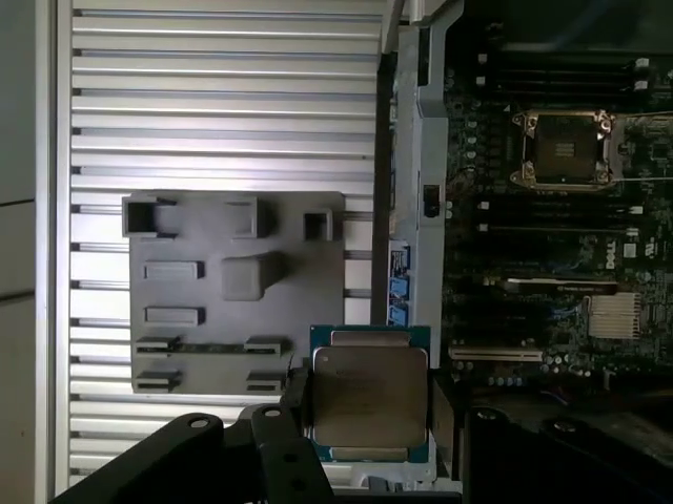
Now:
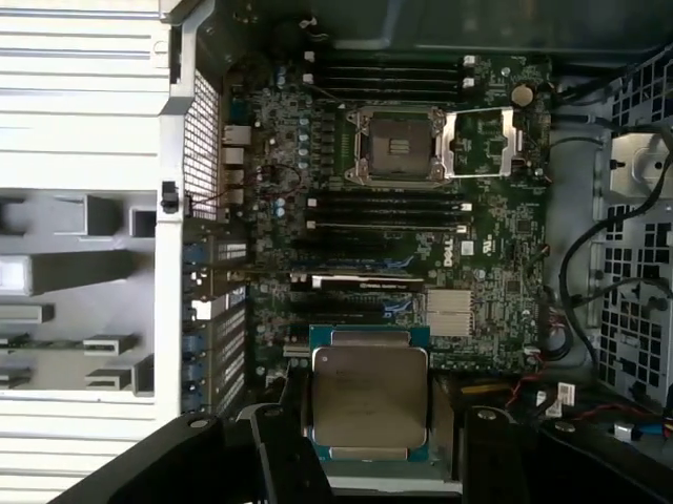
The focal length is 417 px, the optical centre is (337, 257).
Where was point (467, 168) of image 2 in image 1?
[631, 171]
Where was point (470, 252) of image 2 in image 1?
[632, 254]
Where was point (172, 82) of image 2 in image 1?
[420, 84]
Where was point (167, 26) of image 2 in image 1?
[414, 28]
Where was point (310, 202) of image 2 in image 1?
[483, 205]
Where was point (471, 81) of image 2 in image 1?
[645, 84]
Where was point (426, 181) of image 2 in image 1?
[590, 184]
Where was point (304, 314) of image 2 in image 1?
[466, 316]
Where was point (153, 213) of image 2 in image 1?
[321, 216]
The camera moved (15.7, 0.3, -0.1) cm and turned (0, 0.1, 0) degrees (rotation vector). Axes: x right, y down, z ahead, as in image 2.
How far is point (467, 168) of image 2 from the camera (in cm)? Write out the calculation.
In image 1: (631, 171)
Lens distortion: small
Without the rotation = (631, 171) rotated by (0, -0.1, 0) degrees = (630, 171)
Parallax in x = 630 - 467 = 163 px
Pixels from centre = 630 - 337 = 293 px
Depth = (focal length · move right - pixels from centre · move ahead) / parallax = (417 · 15.7 - 293 · (-0.1)) / 163 = (6546.9 - (-29.3)) / 163 = 6576.2 / 163 = 40.3 cm
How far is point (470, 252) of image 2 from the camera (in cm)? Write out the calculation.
In image 1: (632, 254)
Lens distortion: small
Without the rotation = (632, 254) rotated by (0, -0.1, 0) degrees = (631, 254)
Parallax in x = 631 - 470 = 161 px
Pixels from centre = 631 - 337 = 294 px
Depth = (focal length · move right - pixels from centre · move ahead) / parallax = (417 · 15.7 - 294 · (-0.1)) / 161 = (6546.9 - (-29.4)) / 161 = 6576.3 / 161 = 40.8 cm
